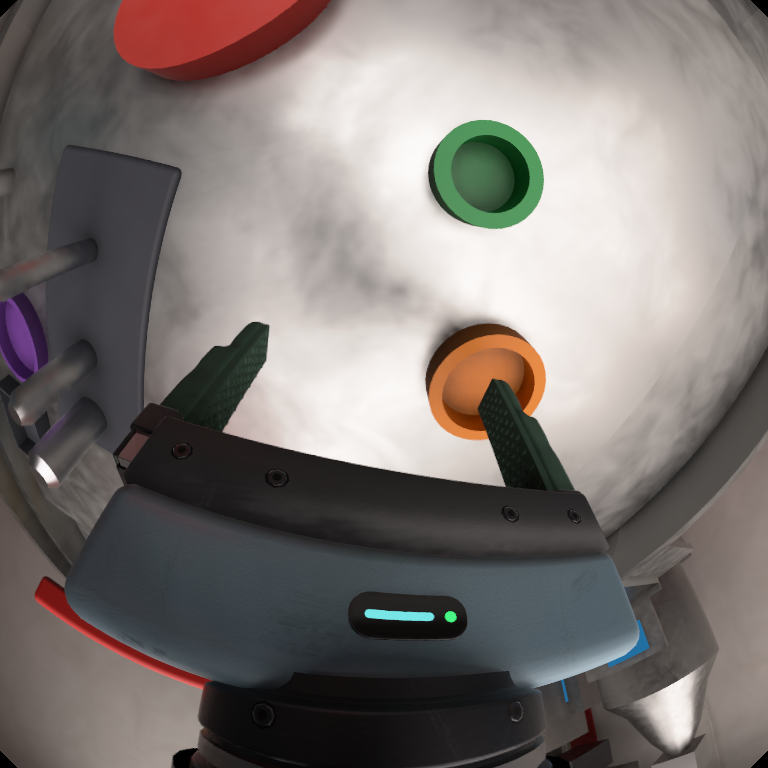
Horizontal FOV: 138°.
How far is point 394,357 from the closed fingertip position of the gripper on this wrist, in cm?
4.4

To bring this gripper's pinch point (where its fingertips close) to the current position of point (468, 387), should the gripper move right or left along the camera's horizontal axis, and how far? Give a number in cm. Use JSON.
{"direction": "right", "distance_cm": 5.7}

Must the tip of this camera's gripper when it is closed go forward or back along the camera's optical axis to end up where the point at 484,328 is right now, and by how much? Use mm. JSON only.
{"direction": "forward", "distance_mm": 24}

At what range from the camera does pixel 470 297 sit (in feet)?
0.57

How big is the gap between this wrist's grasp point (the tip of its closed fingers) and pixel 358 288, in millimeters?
51

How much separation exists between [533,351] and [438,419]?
0.07m

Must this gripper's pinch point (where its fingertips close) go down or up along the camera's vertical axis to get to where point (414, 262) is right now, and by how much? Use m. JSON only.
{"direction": "up", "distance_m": 0.059}

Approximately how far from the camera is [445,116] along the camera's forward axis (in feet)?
0.40

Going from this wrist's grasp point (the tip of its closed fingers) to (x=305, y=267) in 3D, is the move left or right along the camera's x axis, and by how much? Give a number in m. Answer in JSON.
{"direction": "left", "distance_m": 0.042}

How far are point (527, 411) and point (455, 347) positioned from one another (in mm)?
70

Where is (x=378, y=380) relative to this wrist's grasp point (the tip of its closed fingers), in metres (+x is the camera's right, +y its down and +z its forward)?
(-0.002, 0.005, 0.050)

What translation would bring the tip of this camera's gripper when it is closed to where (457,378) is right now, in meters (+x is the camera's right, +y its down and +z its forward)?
(0.049, 0.004, 0.050)

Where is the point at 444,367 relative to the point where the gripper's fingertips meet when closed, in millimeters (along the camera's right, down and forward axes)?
(36, -2, 25)

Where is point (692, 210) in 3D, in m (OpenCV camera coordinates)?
(0.226, -0.127, 0.130)

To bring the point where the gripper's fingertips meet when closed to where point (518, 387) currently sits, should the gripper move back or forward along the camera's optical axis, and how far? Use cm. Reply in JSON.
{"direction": "forward", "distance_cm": 5.4}

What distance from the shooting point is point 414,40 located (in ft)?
0.32

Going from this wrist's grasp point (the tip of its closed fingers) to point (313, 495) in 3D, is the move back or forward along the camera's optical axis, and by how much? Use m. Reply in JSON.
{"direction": "back", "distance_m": 0.096}

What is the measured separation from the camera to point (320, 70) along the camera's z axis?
0.11m

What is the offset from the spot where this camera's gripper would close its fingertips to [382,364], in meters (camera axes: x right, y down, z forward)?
(0.001, -0.005, 0.045)

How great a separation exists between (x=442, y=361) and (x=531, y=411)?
74 mm
